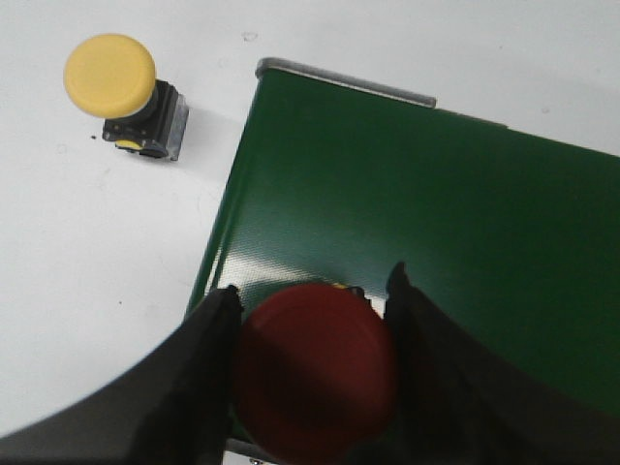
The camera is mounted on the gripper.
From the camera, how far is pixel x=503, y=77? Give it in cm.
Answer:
28.6
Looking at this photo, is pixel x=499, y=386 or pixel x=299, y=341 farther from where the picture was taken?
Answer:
pixel x=299, y=341
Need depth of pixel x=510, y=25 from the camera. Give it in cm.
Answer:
29.3
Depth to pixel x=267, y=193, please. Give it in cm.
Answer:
20.1
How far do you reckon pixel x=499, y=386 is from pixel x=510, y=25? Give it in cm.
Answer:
27.4
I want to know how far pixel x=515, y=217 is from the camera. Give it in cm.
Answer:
20.0
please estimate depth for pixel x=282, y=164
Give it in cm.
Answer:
20.3
